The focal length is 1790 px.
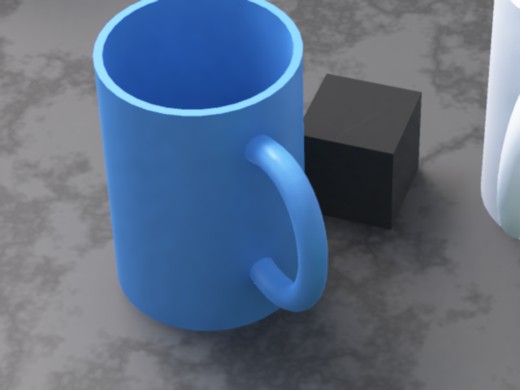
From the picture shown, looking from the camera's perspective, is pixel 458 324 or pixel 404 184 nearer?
pixel 458 324

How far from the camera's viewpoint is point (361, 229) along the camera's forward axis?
0.678 metres

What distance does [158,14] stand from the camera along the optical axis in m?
0.626

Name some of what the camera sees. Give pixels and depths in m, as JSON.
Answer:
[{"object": "cube", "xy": [361, 149], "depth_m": 0.656}]

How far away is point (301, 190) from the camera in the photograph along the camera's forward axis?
1.884 ft

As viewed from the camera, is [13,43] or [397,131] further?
[13,43]

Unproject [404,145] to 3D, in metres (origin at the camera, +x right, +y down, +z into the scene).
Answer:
(0.054, -0.018, 0.668)

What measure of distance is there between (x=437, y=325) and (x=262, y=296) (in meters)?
0.064

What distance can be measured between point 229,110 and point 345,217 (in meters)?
0.119

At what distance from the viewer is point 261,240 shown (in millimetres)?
619

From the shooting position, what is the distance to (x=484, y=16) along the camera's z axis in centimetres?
77.7

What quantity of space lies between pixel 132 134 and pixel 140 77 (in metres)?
0.053

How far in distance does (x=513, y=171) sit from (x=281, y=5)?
21.3 centimetres

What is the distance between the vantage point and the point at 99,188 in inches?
27.54

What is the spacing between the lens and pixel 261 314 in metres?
0.643

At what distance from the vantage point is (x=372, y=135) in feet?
2.167

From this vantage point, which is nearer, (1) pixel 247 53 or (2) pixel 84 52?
(1) pixel 247 53

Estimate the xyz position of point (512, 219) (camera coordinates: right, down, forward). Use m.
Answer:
(0.087, 0.009, 0.618)
